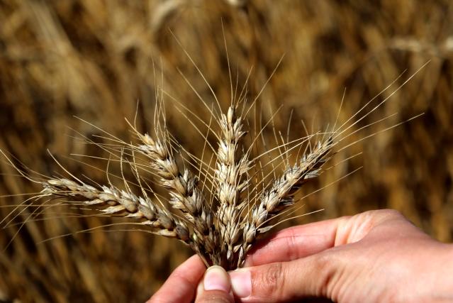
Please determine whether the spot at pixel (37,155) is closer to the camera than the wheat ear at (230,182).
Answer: no
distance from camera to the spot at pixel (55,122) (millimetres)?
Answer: 537 millimetres
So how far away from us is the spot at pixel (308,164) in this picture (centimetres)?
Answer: 38.2 centimetres
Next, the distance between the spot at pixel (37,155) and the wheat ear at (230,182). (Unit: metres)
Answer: 0.196 metres
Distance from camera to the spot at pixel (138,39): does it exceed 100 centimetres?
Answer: no
